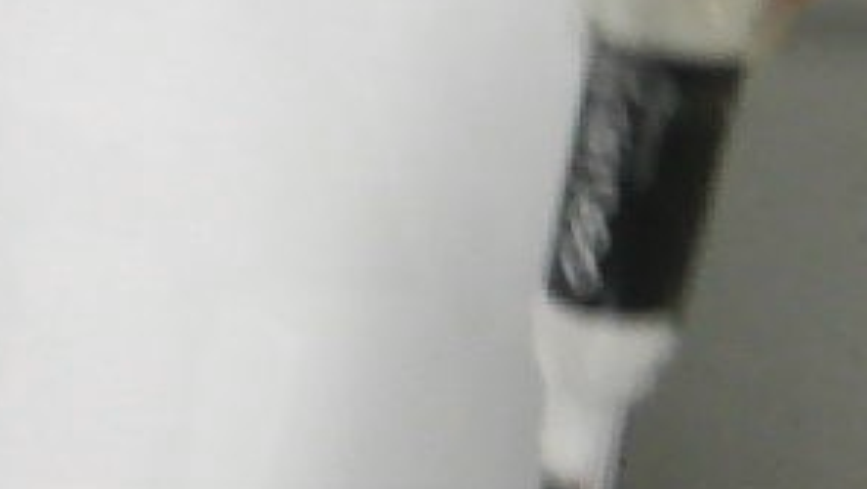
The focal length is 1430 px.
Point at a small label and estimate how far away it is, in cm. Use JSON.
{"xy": [651, 127], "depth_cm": 12.8}
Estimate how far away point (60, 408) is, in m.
0.312
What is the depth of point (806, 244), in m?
1.130
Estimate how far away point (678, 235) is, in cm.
13.5
